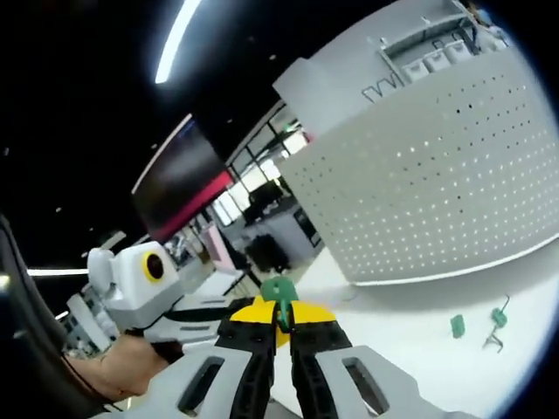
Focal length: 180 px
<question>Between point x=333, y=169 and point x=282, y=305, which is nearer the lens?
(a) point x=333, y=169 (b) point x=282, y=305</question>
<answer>b</answer>
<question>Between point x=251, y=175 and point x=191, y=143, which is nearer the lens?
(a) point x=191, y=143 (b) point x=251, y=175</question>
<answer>a</answer>
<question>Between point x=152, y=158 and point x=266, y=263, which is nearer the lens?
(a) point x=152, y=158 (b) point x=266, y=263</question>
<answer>a</answer>
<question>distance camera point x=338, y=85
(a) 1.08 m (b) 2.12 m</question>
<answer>b</answer>
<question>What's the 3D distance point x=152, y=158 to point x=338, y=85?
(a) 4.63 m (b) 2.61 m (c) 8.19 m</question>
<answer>b</answer>
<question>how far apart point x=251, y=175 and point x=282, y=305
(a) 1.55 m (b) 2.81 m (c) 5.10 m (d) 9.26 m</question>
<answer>c</answer>
